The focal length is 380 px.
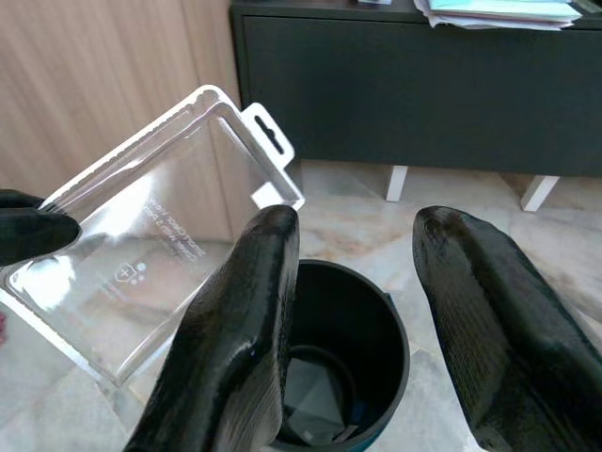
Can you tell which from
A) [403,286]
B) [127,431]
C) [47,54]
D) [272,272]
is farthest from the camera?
[403,286]

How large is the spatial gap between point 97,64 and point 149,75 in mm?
78

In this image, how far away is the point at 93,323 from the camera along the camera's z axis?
0.698ft

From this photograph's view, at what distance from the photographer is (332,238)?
0.98 metres

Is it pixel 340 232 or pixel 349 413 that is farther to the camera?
pixel 340 232

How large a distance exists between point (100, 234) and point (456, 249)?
0.20m

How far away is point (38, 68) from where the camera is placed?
23.51 inches

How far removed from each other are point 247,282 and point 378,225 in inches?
38.00

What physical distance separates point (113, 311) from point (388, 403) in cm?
41.9

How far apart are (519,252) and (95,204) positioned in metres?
0.21

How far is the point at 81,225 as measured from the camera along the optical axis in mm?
208

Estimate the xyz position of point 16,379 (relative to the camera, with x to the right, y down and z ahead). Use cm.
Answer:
(-57.2, 32.3, 77.5)

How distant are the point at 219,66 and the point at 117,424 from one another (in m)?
0.68

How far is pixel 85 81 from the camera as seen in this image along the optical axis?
60.6 centimetres

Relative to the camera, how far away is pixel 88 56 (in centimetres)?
57.5

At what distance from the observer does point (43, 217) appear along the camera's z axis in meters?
0.18

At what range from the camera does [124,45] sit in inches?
21.96

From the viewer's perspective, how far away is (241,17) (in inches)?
26.21

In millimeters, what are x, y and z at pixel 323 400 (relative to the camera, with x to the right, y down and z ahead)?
(47, 343, 721)

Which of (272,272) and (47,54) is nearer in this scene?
(272,272)

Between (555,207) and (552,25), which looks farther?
(555,207)

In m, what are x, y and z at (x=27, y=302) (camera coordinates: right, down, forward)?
(-0.139, 0.042, 0.195)

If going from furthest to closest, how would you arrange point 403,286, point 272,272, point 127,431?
point 403,286
point 127,431
point 272,272
